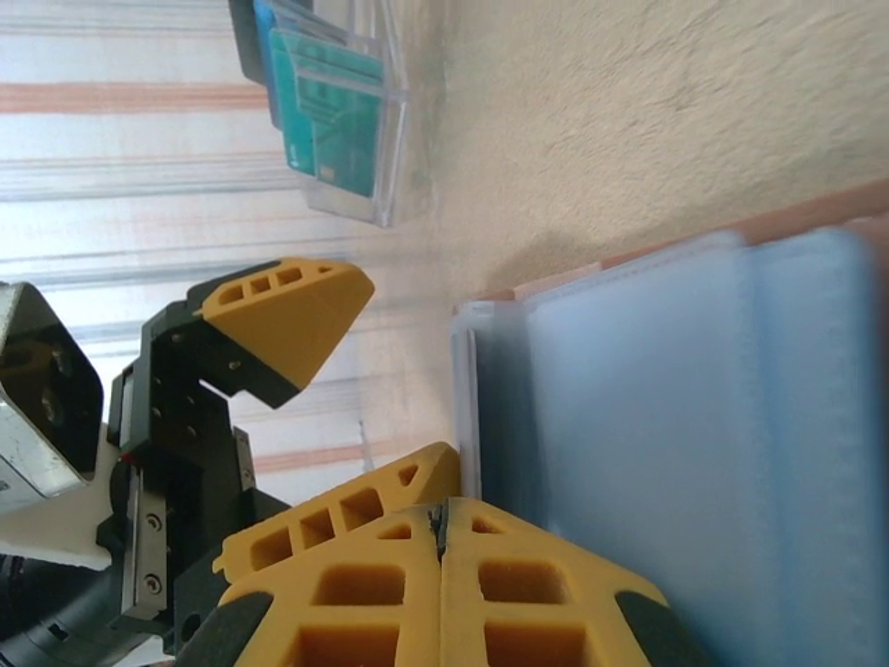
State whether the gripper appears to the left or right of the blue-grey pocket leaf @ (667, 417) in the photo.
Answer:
left
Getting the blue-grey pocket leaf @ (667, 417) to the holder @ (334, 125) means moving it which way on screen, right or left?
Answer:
left
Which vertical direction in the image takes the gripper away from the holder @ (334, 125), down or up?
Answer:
down
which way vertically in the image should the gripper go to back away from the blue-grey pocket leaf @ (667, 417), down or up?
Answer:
down
